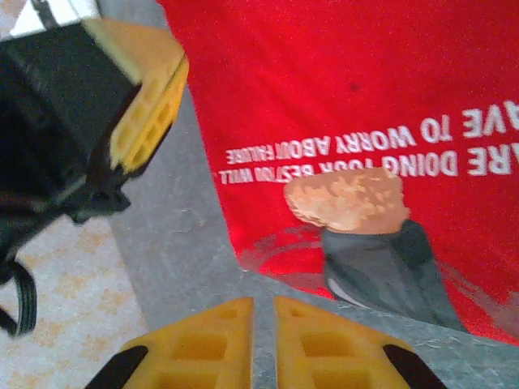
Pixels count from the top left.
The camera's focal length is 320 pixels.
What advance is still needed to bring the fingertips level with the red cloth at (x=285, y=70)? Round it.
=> 0.10 m from the fingertips.
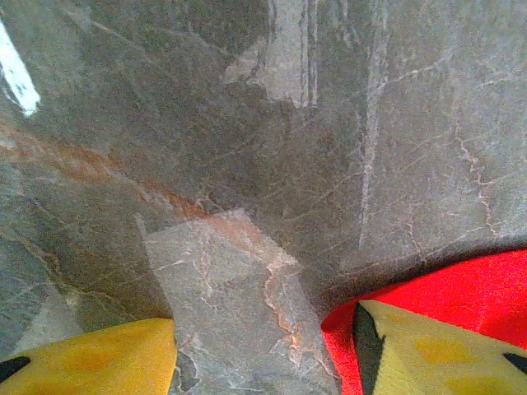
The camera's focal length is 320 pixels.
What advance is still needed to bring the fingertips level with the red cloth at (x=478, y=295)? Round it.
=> 0.01 m from the fingertips.
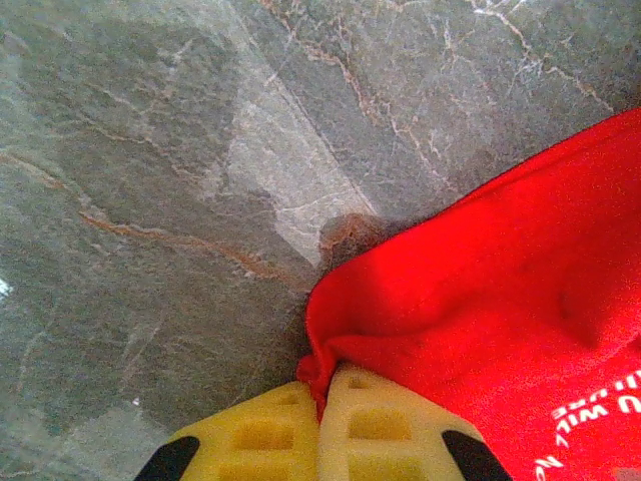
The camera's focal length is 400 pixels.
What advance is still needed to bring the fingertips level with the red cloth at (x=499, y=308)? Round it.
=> 0.01 m from the fingertips.
